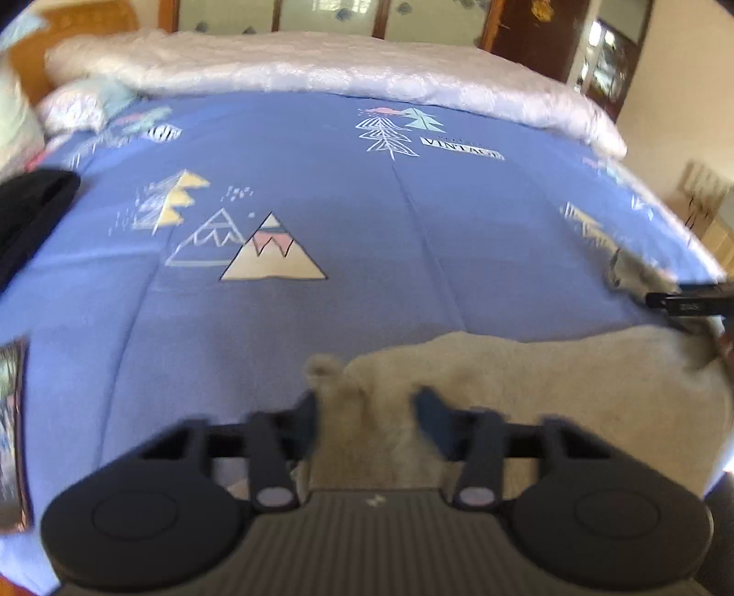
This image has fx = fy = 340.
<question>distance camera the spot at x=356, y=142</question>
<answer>Around 47.5 centimetres.</answer>
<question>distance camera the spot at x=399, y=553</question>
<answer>Around 4.5 centimetres.</answer>
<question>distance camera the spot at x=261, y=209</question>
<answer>Around 32.3 centimetres.</answer>
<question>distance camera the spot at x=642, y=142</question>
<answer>Around 131.1 centimetres.</answer>
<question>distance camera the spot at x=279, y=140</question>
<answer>Around 45.1 centimetres.</answer>
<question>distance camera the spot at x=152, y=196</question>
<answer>Around 32.0 centimetres.</answer>
